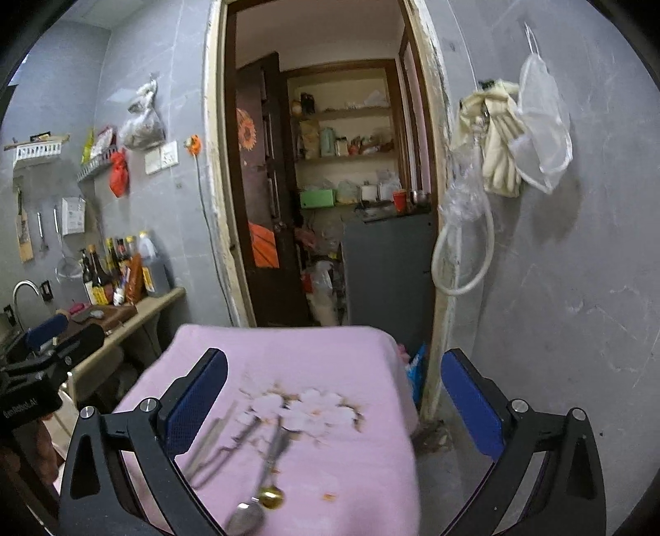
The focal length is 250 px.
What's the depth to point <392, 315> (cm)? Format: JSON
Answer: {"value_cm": 121.1}
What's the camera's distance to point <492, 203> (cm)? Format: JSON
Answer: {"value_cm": 51.7}
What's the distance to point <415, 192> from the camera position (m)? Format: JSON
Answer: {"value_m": 1.122}
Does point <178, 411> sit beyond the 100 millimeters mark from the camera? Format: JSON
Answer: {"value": false}
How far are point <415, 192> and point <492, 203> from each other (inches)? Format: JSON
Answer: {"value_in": 25.4}
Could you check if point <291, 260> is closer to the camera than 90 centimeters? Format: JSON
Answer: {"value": false}
